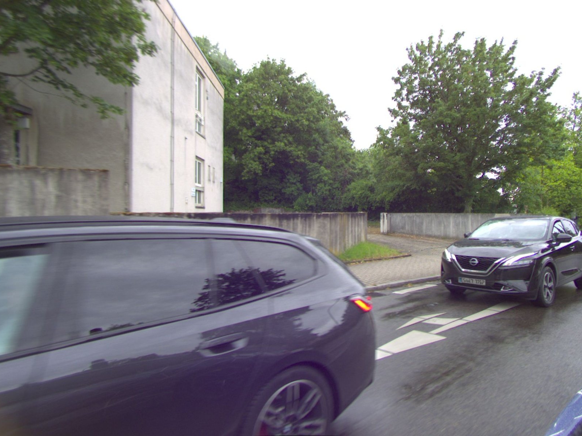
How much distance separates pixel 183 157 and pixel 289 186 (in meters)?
20.3

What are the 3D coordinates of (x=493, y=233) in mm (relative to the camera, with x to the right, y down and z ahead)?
(4844, 351, 8538)

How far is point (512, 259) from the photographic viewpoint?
6.10 m

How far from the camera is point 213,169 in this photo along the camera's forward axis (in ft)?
70.2

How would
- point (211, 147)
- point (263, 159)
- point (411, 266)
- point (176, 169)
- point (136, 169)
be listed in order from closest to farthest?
1. point (411, 266)
2. point (136, 169)
3. point (176, 169)
4. point (211, 147)
5. point (263, 159)

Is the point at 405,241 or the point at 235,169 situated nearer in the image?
the point at 405,241

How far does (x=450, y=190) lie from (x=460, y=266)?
22.2 m

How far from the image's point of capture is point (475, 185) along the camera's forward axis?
72.9ft

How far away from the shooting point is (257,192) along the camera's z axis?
40.2 m

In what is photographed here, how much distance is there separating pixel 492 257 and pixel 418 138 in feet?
59.8

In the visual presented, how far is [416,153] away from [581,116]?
2853 centimetres

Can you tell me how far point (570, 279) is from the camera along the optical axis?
682 centimetres

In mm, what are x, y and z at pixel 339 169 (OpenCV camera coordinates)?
(4661, -4442, 34021)

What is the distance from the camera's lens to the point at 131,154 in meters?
11.3

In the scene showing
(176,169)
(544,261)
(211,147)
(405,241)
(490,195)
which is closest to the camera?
(544,261)

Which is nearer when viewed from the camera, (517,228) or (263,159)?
(517,228)

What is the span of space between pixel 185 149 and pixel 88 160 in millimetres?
5349

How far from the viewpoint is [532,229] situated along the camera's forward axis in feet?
28.5

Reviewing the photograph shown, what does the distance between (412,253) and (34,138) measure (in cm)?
1285

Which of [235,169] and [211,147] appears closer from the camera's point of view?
[211,147]

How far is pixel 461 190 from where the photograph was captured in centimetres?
2277

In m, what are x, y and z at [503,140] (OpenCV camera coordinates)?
(12.41, -4.35, 20.69)

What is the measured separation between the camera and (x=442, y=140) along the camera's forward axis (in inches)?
791
